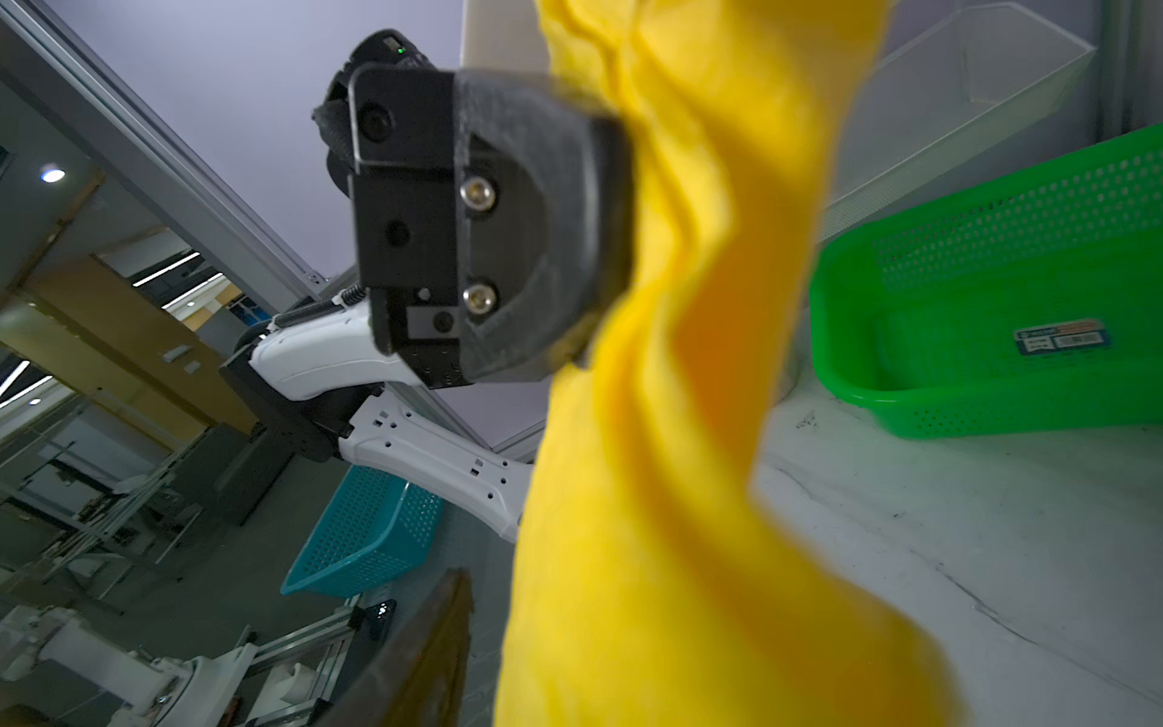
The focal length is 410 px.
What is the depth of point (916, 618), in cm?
30.7
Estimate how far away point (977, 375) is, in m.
0.395
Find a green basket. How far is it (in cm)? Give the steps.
Location: (987, 304)
Edge pixels: (984, 184), (1001, 432)
Span in the image = sqrt((1001 - 984)**2 + (432 - 184)**2) = 249 px
Physical span ~ 24.6 cm
Depth = focal length * physical span / span in the image = 410 * 24.6 / 249 = 40.5 cm
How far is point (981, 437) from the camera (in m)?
0.362
